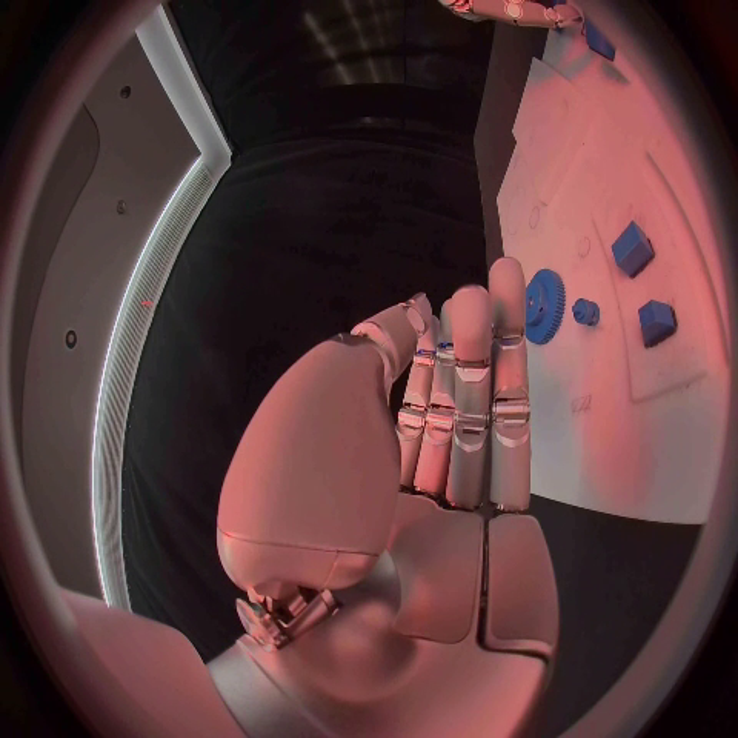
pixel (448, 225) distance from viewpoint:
67.0 cm
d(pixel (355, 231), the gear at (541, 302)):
68.8 cm
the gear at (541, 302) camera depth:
14.9 cm
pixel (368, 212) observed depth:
71.2 cm
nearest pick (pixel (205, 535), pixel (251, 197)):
pixel (205, 535)
